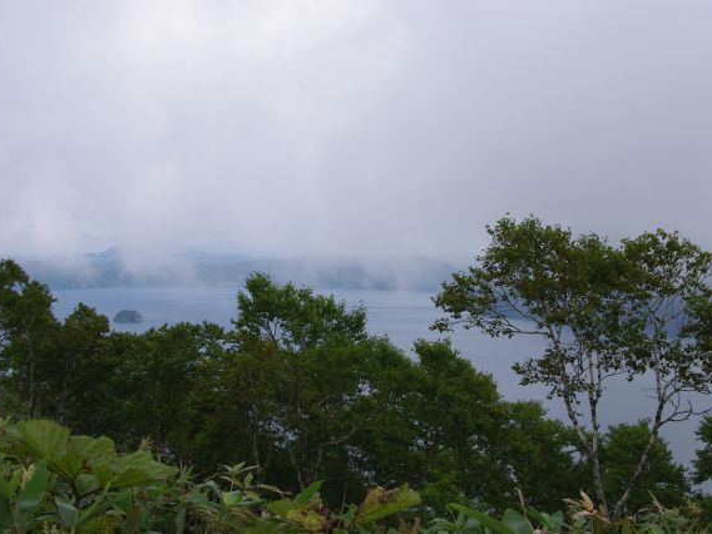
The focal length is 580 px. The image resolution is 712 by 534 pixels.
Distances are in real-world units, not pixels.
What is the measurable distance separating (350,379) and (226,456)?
5.46 metres

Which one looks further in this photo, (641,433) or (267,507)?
(641,433)

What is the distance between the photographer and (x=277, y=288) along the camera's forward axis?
2982 cm

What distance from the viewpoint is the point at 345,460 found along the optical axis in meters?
24.4

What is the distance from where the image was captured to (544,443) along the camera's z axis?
2445 centimetres

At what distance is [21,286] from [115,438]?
381 inches

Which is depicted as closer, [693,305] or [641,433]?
[693,305]

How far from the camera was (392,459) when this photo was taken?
2291cm

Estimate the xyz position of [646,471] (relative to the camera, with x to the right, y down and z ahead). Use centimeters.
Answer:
(1132, 800, 2266)

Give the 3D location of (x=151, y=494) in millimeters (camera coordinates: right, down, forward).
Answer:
(-546, 607, 1527)

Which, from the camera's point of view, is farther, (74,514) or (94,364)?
(94,364)

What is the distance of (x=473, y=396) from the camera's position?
2234 centimetres

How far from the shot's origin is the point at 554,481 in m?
23.5

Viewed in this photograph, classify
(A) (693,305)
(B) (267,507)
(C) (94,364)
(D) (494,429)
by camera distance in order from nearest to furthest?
(B) (267,507) → (A) (693,305) → (D) (494,429) → (C) (94,364)

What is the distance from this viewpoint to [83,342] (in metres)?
27.8

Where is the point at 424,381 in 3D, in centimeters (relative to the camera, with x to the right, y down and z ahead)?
(257, 433, 2176)

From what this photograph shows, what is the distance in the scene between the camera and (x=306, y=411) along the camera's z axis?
71.7 ft

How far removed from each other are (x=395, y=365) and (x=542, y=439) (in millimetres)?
7590

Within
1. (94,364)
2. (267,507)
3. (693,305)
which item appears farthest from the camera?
(94,364)

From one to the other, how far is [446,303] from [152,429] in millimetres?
14744

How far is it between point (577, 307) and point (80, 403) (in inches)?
1011

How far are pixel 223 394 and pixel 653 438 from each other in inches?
522

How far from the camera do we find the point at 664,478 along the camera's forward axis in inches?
919
